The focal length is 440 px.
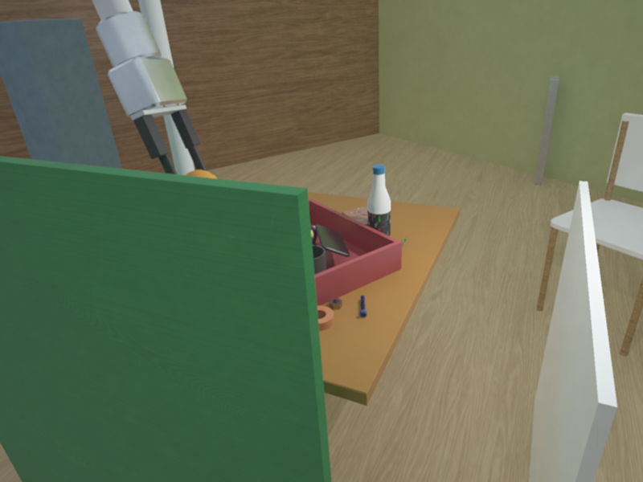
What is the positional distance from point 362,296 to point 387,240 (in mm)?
178

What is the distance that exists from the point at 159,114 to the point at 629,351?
79.11 inches

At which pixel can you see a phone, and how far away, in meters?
(332, 241), 1.120 meters

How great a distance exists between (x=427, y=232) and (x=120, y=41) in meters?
0.939

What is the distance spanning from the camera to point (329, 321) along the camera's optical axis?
90.8 centimetres

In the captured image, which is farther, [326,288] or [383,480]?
[383,480]

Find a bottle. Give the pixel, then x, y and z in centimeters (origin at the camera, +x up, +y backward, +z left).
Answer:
[379, 202], at (9.6, -112.1, -14.7)

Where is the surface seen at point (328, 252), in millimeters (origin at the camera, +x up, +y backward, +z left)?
(-31, -1202, -18)

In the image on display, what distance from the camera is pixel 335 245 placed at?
3.613 feet

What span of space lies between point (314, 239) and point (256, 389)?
0.652 metres

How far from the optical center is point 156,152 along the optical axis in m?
0.574

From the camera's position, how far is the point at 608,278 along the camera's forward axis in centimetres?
230.0

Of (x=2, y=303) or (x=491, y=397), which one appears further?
(x=491, y=397)

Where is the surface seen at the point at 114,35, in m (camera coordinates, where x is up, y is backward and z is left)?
(0.257, -0.556, 0.259)

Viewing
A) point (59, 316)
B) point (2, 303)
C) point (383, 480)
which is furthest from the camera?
point (383, 480)

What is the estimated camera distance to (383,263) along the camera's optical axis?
1059mm

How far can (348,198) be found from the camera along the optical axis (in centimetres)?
155.7

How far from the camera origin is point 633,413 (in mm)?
1545

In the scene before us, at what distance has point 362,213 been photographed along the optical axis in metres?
1.274
